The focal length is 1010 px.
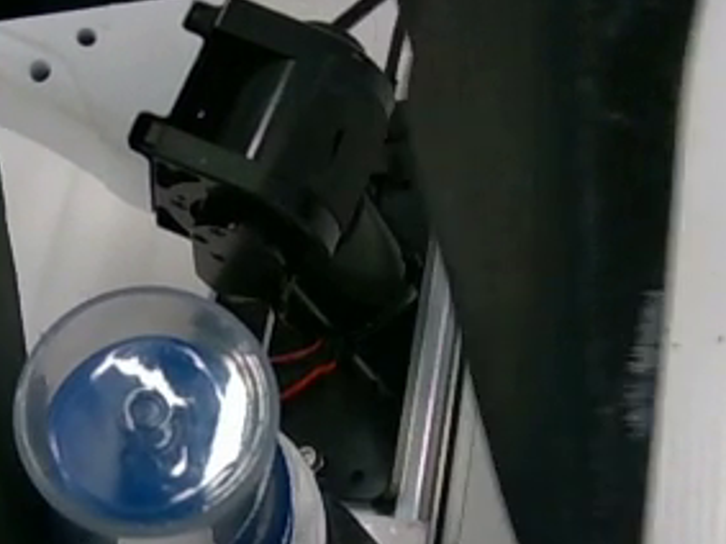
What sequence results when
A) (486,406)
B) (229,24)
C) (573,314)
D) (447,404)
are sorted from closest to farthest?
(573,314)
(486,406)
(229,24)
(447,404)

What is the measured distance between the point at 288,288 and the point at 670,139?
0.314 meters

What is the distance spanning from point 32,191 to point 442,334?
298 millimetres

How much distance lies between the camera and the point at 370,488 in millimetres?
402

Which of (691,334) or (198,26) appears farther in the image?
(691,334)

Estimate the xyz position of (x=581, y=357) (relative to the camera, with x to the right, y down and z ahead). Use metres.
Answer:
(0.016, 0.006, 0.076)

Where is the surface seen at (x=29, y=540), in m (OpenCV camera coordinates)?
(-0.029, 0.023, 0.084)

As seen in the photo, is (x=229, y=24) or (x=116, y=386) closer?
(x=116, y=386)

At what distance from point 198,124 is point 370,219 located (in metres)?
0.094

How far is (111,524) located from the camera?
74mm

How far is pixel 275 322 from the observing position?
0.439 metres

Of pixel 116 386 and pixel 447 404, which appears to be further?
pixel 447 404

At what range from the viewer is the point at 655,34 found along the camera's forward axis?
0.235ft

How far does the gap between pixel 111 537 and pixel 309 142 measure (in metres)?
0.272

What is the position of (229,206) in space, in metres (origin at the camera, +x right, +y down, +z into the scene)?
(-0.045, -0.022, 0.340)

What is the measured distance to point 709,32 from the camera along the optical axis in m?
0.461

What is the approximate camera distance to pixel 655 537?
0.360 metres

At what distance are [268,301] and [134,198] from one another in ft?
0.218

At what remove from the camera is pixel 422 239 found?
45.2 centimetres

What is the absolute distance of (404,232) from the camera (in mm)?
453

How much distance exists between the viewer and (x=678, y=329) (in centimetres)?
39.7

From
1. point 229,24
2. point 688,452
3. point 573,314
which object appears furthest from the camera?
point 688,452

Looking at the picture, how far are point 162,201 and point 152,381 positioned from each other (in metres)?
0.282
